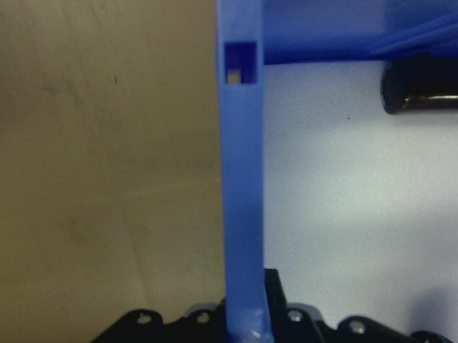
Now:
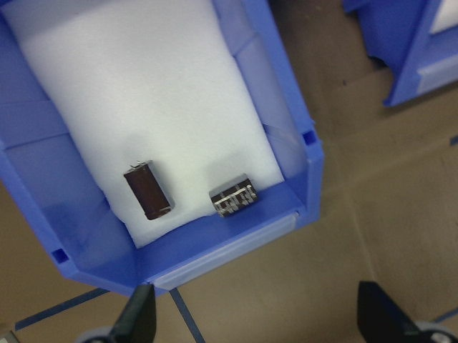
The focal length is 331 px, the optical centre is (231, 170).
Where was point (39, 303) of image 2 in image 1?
out of view
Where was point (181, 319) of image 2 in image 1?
out of view
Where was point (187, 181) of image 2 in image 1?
out of view
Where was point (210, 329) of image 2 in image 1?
out of view
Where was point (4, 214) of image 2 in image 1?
out of view
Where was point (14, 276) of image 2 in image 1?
out of view
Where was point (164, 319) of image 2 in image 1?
out of view
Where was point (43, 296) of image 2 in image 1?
out of view
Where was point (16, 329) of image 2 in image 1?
out of view
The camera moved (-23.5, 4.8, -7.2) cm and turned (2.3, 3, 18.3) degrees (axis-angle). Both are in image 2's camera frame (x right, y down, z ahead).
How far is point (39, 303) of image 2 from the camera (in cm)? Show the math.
Same point in image 1: out of view, so can't triangulate
Depth by eye ≈ 38.0 cm
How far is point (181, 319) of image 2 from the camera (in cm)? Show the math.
Same point in image 1: out of view, so can't triangulate
Depth by eye ≈ 40.7 cm
